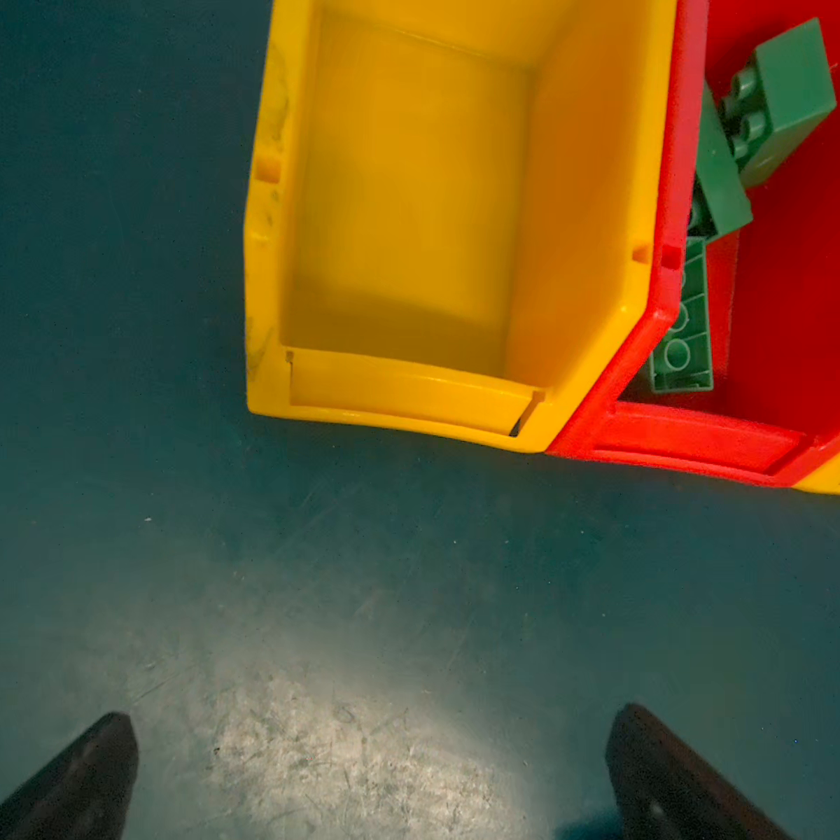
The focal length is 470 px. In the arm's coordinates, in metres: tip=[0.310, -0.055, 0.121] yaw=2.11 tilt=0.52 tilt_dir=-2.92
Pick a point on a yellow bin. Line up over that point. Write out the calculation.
Yellow bin: pixel (458, 162)
Spot straight below the gripper: (319, 573)
Gap right in the image: about 0.063 m
Gap up in the image: about 0.175 m
Image right, in the arm's axes = (cos(yaw), sin(yaw)) = (cos(2.11), sin(2.11)) = (-0.513, 0.858)
Image up, in the arm's axes = (-sin(yaw), cos(yaw)) = (-0.858, -0.513)
Move = gap right * image right + gap up * image up = 0.063 * (-0.513, 0.858) + 0.175 * (-0.858, -0.513) = (-0.182, -0.036) m
Goal = tip + move = (0.310, -0.055) + (-0.182, -0.036) = (0.128, -0.091) m
Length of the move = sqrt((-0.182)^2 + (-0.036)^2) = 0.186 m
Lined up before the move (within 0.02 m)? 0.186 >= 0.02, so no
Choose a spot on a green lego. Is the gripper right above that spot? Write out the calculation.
Green lego: pixel (780, 100)
Spot straight below the gripper: (319, 573)
Gap right in the image: about 0.168 m
Gap up in the image: about 0.173 m
Image right, in the arm's axes = (cos(yaw), sin(yaw)) = (cos(2.11), sin(2.11)) = (-0.513, 0.858)
Image up, in the arm's axes = (-sin(yaw), cos(yaw)) = (-0.858, -0.513)
Move = gap right * image right + gap up * image up = 0.168 * (-0.513, 0.858) + 0.173 * (-0.858, -0.513) = (-0.235, 0.055) m
Goal = tip + move = (0.310, -0.055) + (-0.235, 0.055) = (0.075, 0.000) m
Length of the move = sqrt((-0.235)^2 + 0.055^2) = 0.241 m
Lined up (within 0.02 m)? 0.241 >= 0.02, so no
